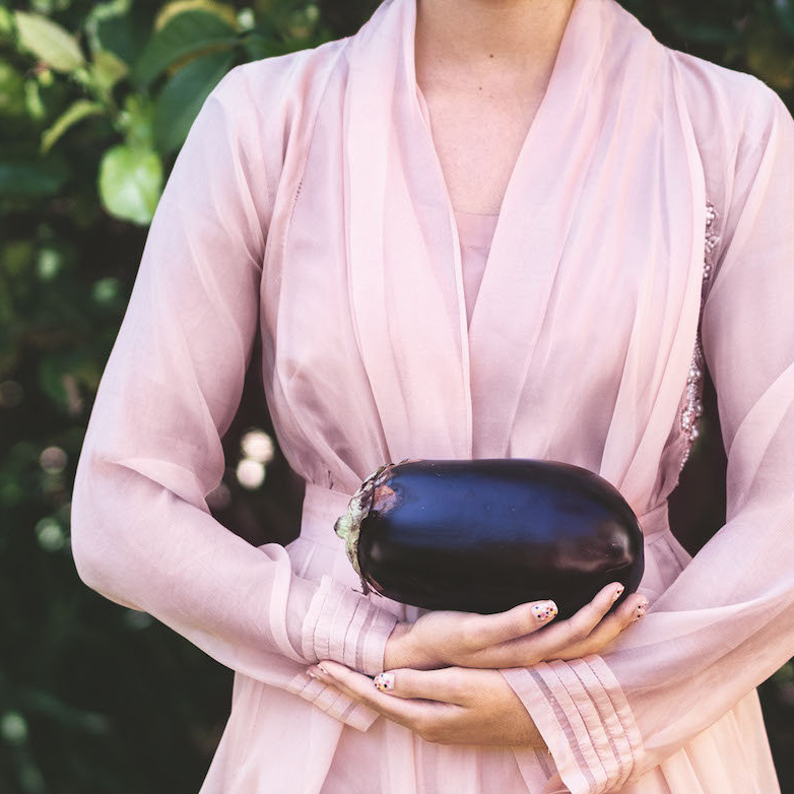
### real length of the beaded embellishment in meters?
roughly 0.2 m

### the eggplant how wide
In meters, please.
roughly 0.1 m

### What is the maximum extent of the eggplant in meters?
roughly 0.2 m

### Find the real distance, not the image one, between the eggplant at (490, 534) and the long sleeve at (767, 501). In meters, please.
roughly 0.2 m

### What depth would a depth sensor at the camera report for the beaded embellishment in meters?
roughly 1.4 m

